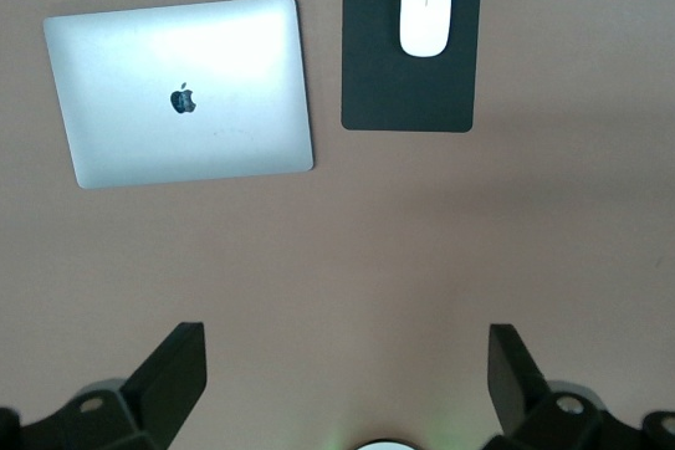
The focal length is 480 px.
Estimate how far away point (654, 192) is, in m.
0.63
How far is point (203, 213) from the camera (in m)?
0.63
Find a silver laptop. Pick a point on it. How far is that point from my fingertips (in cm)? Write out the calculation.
Where the fingertips would meet: at (346, 349), depth ~ 16.4 cm
Silver laptop: at (189, 92), depth ~ 59.0 cm
Ahead = object depth - fingertip depth = 59.0 - 16.4 = 42.6 cm
Right of the fingertips ~ -22.0 cm
Down from the fingertips ~ -15.4 cm
Straight-line distance = sqrt(ahead**2 + right**2 + down**2) = sqrt(42.6**2 + (-22.0)**2 + (-15.4)**2) = 50.4 cm
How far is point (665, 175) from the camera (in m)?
0.62
